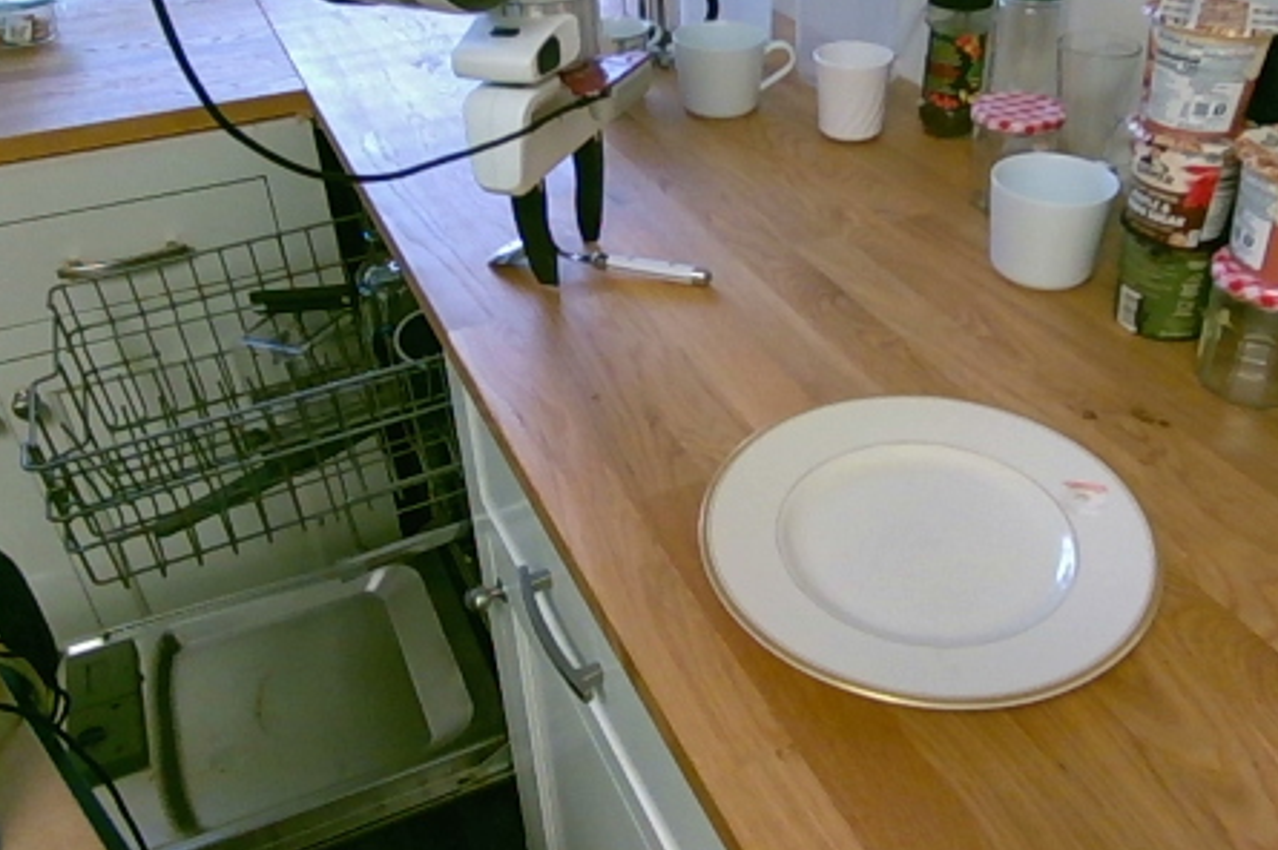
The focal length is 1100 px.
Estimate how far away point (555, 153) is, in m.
0.83
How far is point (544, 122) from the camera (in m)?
0.81
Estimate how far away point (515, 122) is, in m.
0.77
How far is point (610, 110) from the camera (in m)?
0.92
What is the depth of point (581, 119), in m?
0.87
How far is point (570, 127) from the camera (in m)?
0.85
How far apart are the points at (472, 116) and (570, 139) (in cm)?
9.7
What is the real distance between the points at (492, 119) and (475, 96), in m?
0.02
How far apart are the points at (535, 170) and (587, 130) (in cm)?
9.0
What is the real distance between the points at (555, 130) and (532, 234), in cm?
8.3
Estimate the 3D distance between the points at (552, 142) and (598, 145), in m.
0.10
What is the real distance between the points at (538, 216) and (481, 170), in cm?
6.9
